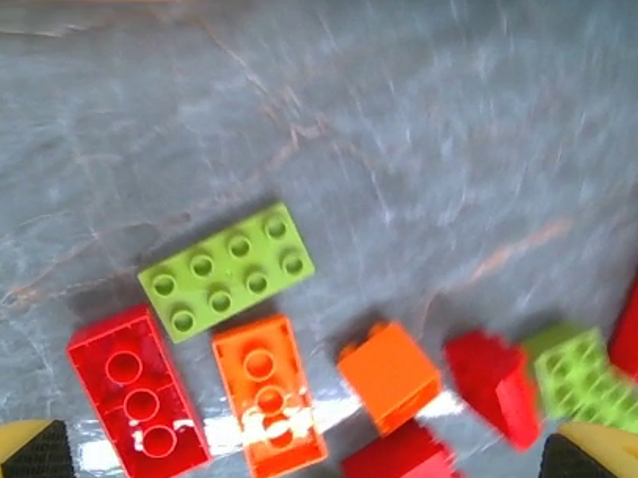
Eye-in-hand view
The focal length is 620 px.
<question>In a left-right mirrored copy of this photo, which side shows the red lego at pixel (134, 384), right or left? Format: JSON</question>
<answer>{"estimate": "right"}</answer>
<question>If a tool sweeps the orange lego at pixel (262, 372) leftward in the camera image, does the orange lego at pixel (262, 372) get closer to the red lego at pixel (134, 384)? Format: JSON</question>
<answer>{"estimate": "yes"}</answer>
